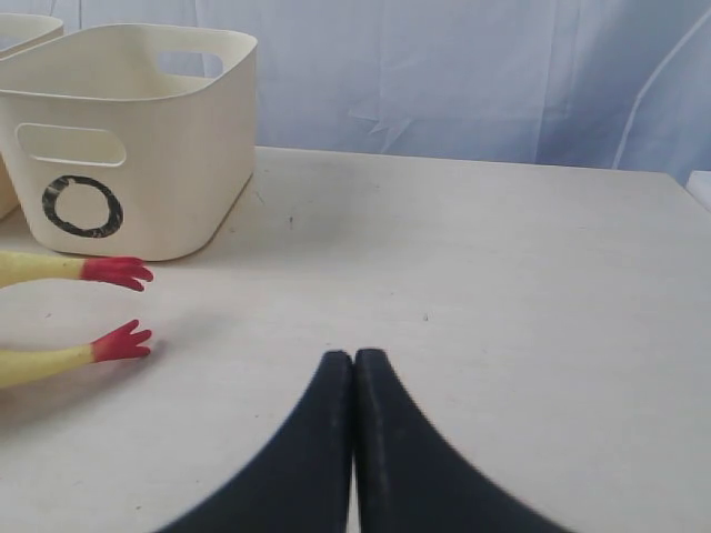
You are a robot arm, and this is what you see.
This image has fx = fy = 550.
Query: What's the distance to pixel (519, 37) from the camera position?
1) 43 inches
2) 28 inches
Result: 2
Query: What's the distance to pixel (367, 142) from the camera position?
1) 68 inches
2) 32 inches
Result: 2
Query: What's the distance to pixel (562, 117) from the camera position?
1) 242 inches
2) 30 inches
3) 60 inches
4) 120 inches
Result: 2
